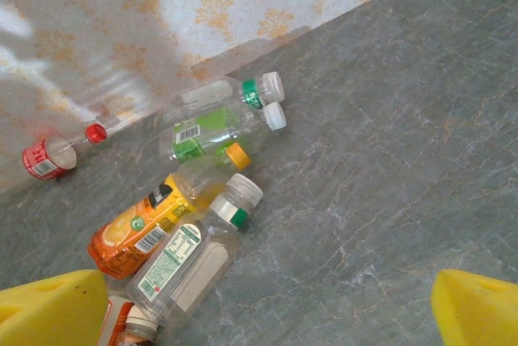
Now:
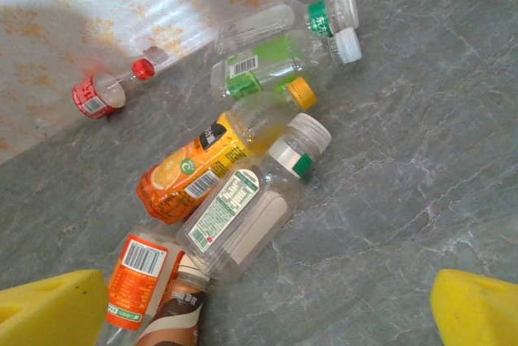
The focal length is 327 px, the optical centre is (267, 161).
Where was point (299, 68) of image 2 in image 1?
[235, 136]
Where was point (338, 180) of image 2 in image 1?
[270, 229]
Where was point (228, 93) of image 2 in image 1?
[174, 156]
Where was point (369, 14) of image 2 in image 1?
[293, 89]
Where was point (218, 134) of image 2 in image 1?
[165, 194]
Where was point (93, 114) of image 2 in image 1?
[43, 175]
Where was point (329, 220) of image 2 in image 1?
[264, 264]
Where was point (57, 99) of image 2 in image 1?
[5, 161]
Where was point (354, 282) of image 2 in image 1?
[285, 317]
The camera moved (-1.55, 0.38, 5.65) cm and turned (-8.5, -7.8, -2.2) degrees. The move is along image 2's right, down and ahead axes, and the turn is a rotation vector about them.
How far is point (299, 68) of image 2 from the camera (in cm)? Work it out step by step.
Same point in image 1: (235, 136)
Lens distortion: small
Without the rotation = (235, 136) rotated by (8.5, 7.8, 2.2) degrees = (281, 86)
Parallax in x = 281 - 299 = -18 px
Pixels from centre = 281 - 267 = 14 px
Depth = (focal length · move right - pixels from centre · move ahead) / parallax = (327 · (-1.55) - 14 · 5.65) / (-18) = (-506.85 - 79.1) / (-18) = -585.95 / (-18) = 32.6 cm
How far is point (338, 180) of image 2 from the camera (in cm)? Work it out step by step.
Same point in image 1: (270, 229)
Lens distortion: small
Without the rotation = (270, 229) rotated by (8.5, 7.8, 2.2) degrees = (313, 181)
Parallax in x = 313 - 338 = -25 px
Pixels from centre = 313 - 267 = 46 px
Depth = (focal length · move right - pixels from centre · move ahead) / parallax = (327 · (-1.55) - 46 · 5.65) / (-25) = (-506.85 - 259.9) / (-25) = -766.75 / (-25) = 30.7 cm
